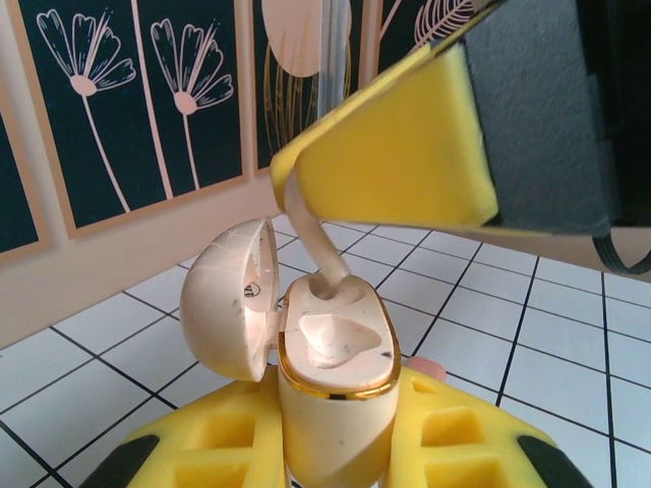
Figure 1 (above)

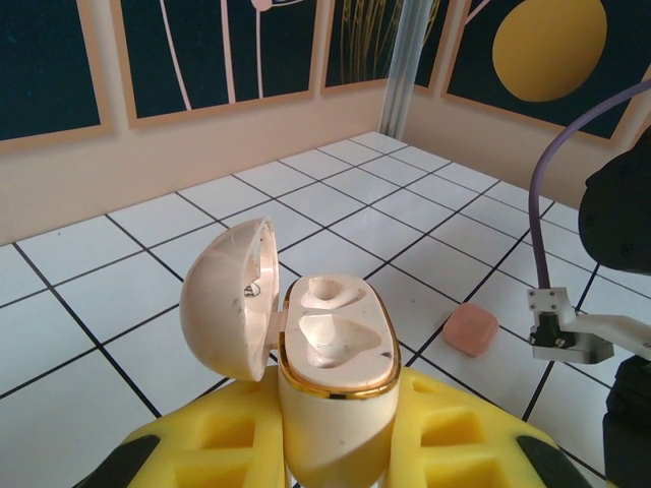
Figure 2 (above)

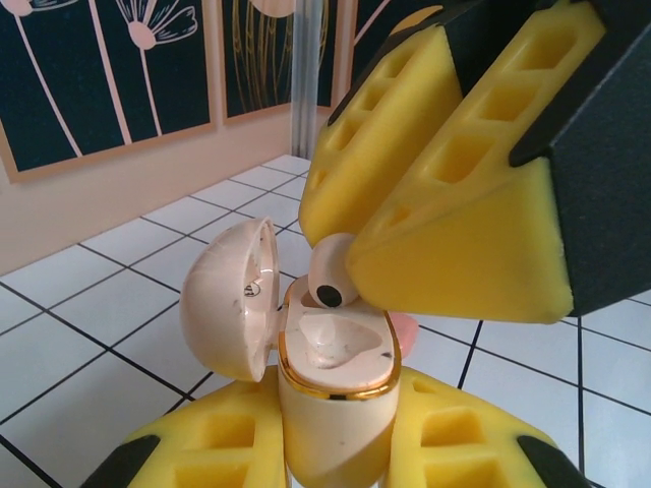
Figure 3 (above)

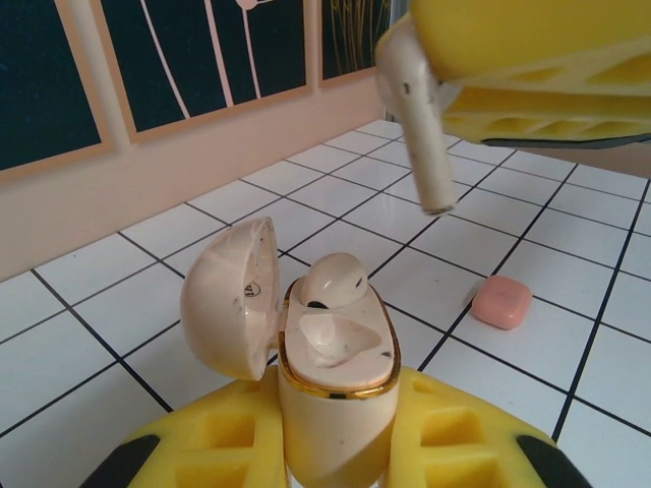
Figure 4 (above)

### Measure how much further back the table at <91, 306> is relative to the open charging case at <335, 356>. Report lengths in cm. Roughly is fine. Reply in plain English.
Depth difference is 32 cm.

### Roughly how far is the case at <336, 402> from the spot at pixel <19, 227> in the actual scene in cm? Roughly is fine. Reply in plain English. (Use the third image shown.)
Straight line: 54 cm.

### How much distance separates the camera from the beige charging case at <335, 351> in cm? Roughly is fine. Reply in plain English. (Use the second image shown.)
I'd say 8 cm.

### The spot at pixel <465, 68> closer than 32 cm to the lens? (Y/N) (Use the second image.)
N

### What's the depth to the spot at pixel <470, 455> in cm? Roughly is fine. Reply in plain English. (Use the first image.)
That's 6 cm.

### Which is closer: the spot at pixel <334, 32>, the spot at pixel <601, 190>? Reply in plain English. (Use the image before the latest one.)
The spot at pixel <601, 190> is nearer.

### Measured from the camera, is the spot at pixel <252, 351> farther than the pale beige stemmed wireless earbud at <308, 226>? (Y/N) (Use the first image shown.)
N

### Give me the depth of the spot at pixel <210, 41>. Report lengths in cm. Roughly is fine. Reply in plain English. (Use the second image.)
It's 51 cm away.

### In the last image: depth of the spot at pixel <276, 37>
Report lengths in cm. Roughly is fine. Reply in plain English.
That's 59 cm.

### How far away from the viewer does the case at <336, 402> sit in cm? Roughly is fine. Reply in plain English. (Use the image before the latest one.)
The camera is 6 cm from the case at <336, 402>.

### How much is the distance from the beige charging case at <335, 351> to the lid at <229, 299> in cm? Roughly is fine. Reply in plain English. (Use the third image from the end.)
Roughly 2 cm in a straight line.

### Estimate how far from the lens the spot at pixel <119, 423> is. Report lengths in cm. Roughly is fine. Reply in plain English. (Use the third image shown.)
About 31 cm.

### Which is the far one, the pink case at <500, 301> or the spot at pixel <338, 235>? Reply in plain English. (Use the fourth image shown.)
The spot at pixel <338, 235> is deeper.

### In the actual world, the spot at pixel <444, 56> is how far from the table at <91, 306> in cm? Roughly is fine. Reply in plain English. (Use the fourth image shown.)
Estimated: 42 cm.

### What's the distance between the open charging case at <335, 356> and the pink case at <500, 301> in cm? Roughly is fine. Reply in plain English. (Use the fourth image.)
My estimate is 33 cm.

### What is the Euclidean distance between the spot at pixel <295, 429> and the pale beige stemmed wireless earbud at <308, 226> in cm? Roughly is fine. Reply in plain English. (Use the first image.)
About 4 cm apart.

